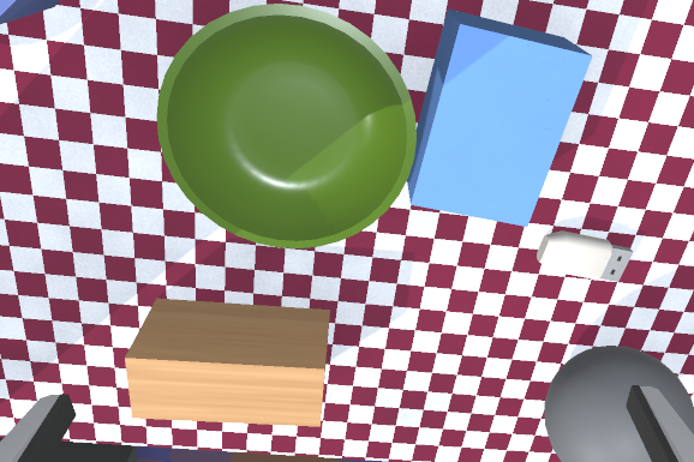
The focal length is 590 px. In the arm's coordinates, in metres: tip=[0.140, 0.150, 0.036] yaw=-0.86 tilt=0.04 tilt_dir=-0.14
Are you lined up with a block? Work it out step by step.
Block: at (492, 118)
Going straight down, the gripper lands at: (359, 177)
Error right in the picture ≈ 0.041 m
Error up in the picture ≈ 0.028 m
Picture right, in the arm's axes = (cos(yaw), sin(yaw)) = (cos(-0.86), sin(-0.86)) = (0.652, -0.758)
Picture up, in the arm's axes = (-sin(yaw), cos(yaw)) = (0.758, 0.652)
Move = error right × picture right + error up × picture up = 0.041 × (0.652, -0.758) + 0.028 × (0.758, 0.652) = (0.048, -0.013) m
Target = tip + move = (0.140, 0.150) + (0.048, -0.013) = (0.188, 0.137) m
Distance to move = √(0.048² + (-0.013)²) = 0.050 m
Lined up (within 0.02 m)? 0.050 ≥ 0.02, so no
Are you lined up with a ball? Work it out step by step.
Ball: at (604, 420)
Going straight down, the gripper lands at: (359, 177)
Error right in the picture ≈ 0.087 m
Error up in the picture ≈ -0.079 m
Picture right, in the arm's axes = (cos(yaw), sin(yaw)) = (cos(-0.86), sin(-0.86)) = (0.652, -0.758)
Picture up, in the arm's axes = (-sin(yaw), cos(yaw)) = (0.758, 0.652)
Move = error right × picture right + error up × picture up = 0.087 × (0.652, -0.758) + (-0.079) × (0.758, 0.652) = (-0.003, -0.117) m
Target = tip + move = (0.140, 0.150) + (-0.003, -0.117) = (0.137, 0.033) m
Distance to move = √((-0.003)² + (-0.117)²) = 0.117 m
Lined up (within 0.02 m)? 0.117 ≥ 0.02, so no
